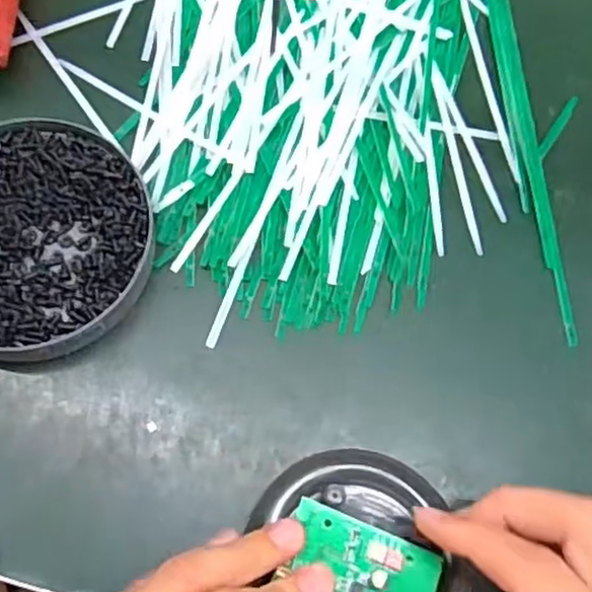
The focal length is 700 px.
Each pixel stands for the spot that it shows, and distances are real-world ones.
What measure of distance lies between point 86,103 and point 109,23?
0.054 m

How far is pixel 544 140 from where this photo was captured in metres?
0.367

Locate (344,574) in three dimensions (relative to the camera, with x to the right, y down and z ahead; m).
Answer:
(0.018, 0.107, 0.278)

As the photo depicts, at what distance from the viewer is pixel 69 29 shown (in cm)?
37.0

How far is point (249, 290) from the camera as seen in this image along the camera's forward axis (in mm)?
326

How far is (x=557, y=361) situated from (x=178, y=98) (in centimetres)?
22.4

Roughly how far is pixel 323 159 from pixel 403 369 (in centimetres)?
10.7

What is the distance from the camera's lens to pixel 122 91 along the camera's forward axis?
1.161 ft

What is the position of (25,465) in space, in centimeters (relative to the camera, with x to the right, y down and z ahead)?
(-11.7, 7.3, 30.0)

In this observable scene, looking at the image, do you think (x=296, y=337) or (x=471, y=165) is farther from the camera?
(x=471, y=165)

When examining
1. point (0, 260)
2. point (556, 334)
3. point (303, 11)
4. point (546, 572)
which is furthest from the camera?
point (303, 11)

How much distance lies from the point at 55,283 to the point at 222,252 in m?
0.077

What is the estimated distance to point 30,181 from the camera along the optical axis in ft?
1.038

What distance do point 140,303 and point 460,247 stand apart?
0.510 ft

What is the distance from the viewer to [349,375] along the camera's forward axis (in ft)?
1.052

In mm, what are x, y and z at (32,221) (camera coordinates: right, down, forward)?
(-121, -34, 314)

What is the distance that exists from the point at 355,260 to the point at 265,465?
0.103 metres

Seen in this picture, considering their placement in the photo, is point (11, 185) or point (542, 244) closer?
point (11, 185)

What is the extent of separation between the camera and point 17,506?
0.294 m

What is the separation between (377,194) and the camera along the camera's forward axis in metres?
0.343

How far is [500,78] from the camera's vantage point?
0.379m

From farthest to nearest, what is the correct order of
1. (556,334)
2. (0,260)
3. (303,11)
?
1. (303,11)
2. (556,334)
3. (0,260)
